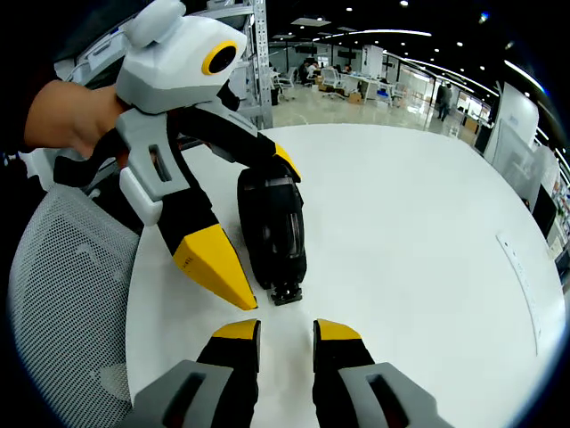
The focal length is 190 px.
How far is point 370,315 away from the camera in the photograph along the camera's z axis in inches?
5.50

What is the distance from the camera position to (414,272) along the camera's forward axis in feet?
0.52

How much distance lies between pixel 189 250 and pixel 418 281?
0.20 m

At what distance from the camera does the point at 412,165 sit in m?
0.29

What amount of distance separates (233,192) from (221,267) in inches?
8.09

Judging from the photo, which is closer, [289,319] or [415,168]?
[289,319]

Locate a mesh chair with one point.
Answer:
(62, 295)

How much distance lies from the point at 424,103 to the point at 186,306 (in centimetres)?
534.1

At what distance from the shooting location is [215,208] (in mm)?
250

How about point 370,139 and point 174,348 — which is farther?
point 370,139

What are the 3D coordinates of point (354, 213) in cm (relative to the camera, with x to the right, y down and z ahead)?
(8.0, -1.5, 21.3)

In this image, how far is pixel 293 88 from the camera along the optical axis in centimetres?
371.8

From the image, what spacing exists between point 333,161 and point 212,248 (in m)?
0.27

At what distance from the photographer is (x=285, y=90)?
362.2 centimetres

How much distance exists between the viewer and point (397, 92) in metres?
3.00

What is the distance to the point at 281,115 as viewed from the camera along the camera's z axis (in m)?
2.60

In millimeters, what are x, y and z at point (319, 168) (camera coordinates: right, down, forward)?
(52, -93, 286)

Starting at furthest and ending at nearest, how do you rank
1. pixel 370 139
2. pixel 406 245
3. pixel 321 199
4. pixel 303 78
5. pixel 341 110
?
pixel 303 78 → pixel 341 110 → pixel 370 139 → pixel 321 199 → pixel 406 245
